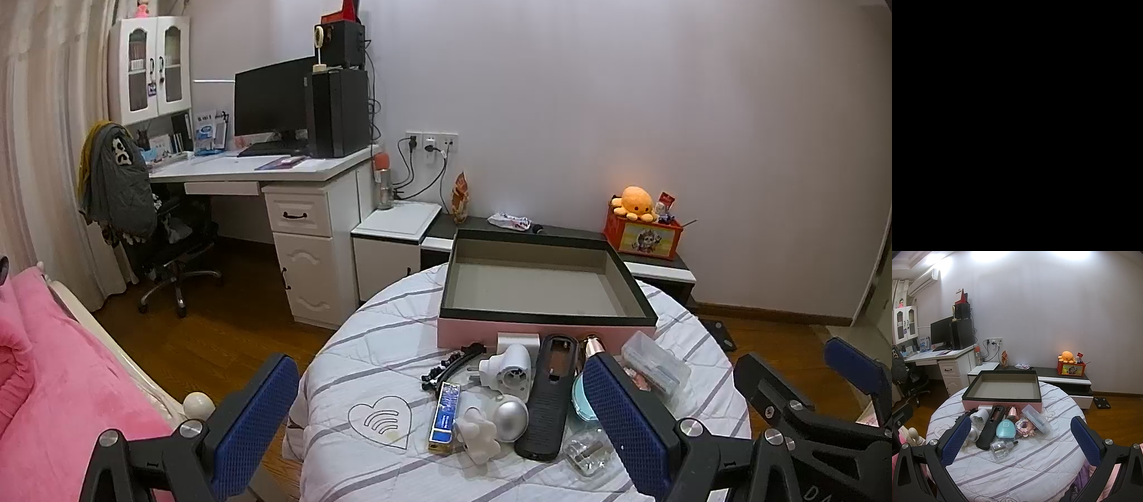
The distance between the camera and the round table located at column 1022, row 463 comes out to 0.2 m.
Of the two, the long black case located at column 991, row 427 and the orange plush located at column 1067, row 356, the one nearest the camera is the long black case.
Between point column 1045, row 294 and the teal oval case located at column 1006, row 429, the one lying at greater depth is point column 1045, row 294.
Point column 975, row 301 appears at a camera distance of 1.3 m.
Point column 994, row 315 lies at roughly 1.4 m from the camera.
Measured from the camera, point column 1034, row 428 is 0.3 m away.
